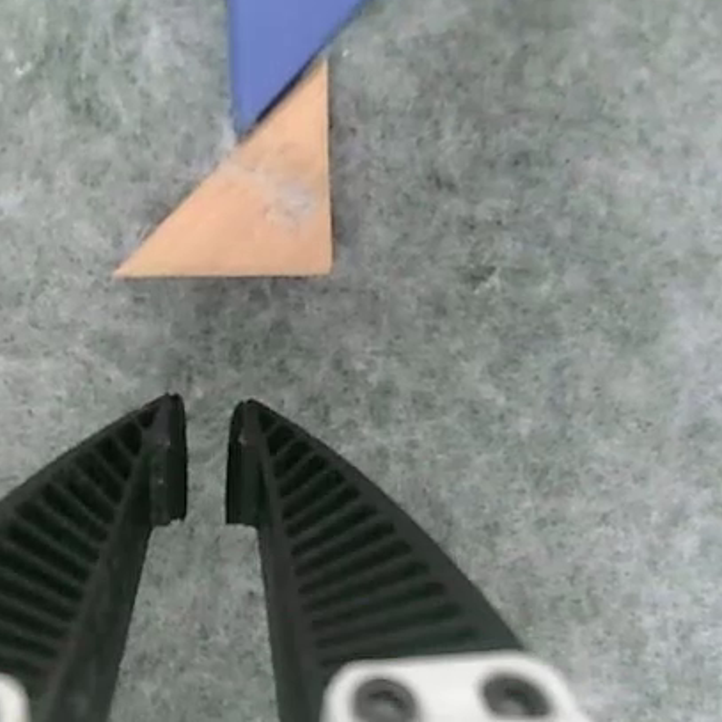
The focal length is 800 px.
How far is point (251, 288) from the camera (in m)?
0.14
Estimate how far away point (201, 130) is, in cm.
13.5
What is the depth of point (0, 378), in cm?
13.3
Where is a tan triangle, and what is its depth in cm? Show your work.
Pixel: (261, 206)
Edges: (218, 165), (328, 272)
Size in the image = √((328 - 218)² + (272 - 165)²) = 153 px
Physical size ≈ 2.5 cm
Distance from the camera = focal length × physical size / size in the image = 800 × 2.5 / 153 = 13.1 cm
